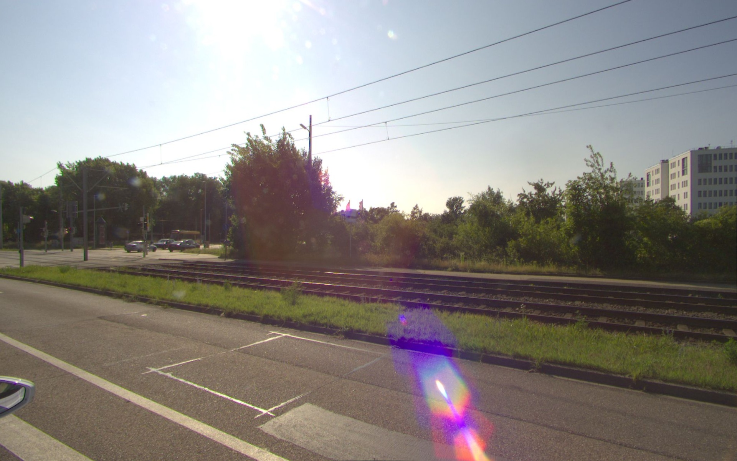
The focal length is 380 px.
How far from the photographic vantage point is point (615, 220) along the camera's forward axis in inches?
694

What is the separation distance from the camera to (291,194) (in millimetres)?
31917

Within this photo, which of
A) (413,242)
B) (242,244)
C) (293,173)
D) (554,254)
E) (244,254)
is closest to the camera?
(554,254)

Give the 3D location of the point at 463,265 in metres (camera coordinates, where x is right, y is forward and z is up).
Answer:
(5.34, 21.29, -1.50)

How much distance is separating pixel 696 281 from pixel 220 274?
20.1 metres

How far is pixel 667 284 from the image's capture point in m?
14.0

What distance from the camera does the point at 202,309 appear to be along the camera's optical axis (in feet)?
27.8

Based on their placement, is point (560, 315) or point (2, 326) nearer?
point (2, 326)

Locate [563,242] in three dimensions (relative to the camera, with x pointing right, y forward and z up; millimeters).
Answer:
(11465, 22242, -308)

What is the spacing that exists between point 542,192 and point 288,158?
2530 cm

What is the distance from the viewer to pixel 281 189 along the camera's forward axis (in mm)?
31099

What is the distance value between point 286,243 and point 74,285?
19.8 metres

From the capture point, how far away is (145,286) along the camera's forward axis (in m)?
11.3

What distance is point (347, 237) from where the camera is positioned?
91.5 ft

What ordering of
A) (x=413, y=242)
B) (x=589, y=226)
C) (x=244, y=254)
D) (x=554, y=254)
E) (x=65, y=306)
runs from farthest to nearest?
1. (x=244, y=254)
2. (x=413, y=242)
3. (x=554, y=254)
4. (x=589, y=226)
5. (x=65, y=306)

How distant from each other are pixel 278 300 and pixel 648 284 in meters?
13.9

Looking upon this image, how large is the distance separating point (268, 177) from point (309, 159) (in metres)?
3.90

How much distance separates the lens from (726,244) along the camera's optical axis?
15.5 meters

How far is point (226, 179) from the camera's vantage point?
33595 millimetres

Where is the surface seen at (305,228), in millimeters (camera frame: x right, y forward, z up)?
(-5164, 30600, 700)

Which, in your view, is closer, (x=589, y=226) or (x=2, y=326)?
(x=2, y=326)

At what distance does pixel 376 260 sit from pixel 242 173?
16.1m

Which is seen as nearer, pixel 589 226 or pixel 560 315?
pixel 560 315
